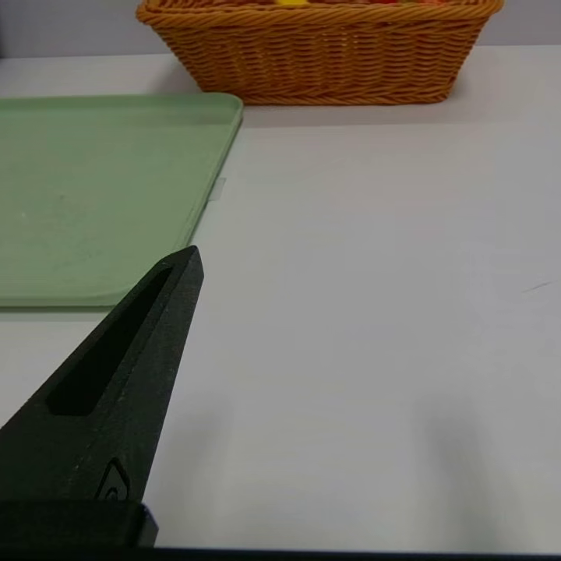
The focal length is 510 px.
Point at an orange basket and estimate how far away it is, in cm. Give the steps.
Location: (344, 53)
Edge pixels: (174, 52), (468, 52)
Apparent size = 468 - 174 = 294 px
True size ≈ 24.1 cm
Depth = focal length * true size / apparent size = 510 * 24.1 / 294 = 41.8 cm
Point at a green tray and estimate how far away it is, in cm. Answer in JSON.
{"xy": [25, 199], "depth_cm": 34.7}
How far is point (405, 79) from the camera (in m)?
0.43
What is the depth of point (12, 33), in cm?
57.1
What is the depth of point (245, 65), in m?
0.42
